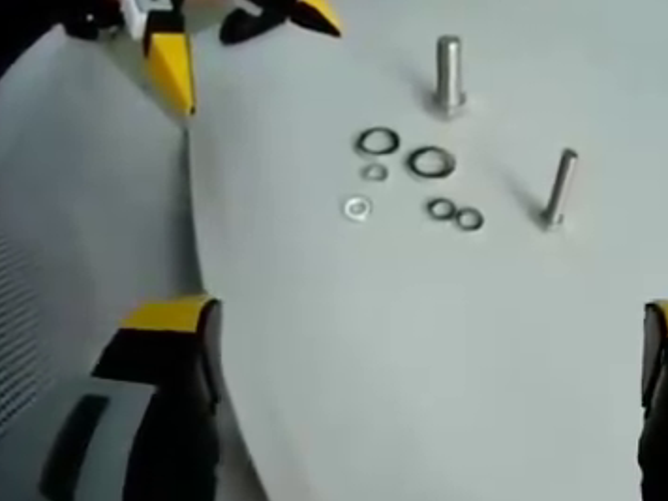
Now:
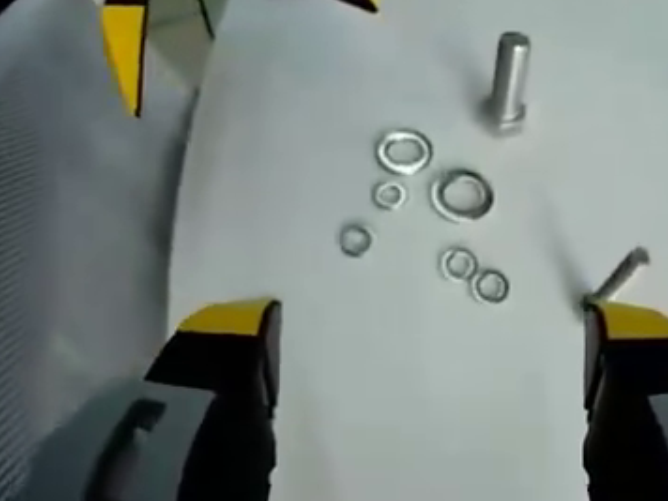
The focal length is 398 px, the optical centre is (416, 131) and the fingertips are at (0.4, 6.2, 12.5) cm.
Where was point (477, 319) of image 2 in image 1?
[460, 246]
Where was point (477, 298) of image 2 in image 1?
[458, 229]
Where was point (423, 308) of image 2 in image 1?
[418, 244]
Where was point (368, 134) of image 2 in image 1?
[346, 134]
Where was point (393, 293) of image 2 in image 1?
[392, 239]
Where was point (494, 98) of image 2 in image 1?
[439, 92]
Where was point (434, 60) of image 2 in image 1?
[385, 72]
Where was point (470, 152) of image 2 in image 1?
[428, 134]
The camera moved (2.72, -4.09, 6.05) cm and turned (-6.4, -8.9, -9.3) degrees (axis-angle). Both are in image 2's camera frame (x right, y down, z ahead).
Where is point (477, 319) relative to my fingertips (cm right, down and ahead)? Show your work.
Match in image 1: (460, 246)
Lens distortion: too large to triangulate
Depth: about 17.3 cm
Right of the camera: about 2.9 cm
Down from the camera: about 9.0 cm
Offset = (right, down, depth) - fingertips = (2.9, 9.0, 17.3) - (0.4, 6.2, 12.5) = (2.5, 2.8, 4.8) cm
Between the fingers? no
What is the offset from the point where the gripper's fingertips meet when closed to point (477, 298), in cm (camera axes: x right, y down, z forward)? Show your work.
Match in image 1: (458, 229)
Lens distortion: too large to triangulate
Depth: about 18.1 cm
Right of the camera: about 3.0 cm
Down from the camera: about 8.2 cm
Offset = (right, down, depth) - fingertips = (3.0, 8.2, 18.1) - (0.4, 6.2, 12.5) = (2.6, 2.0, 5.6) cm
Between the fingers? no
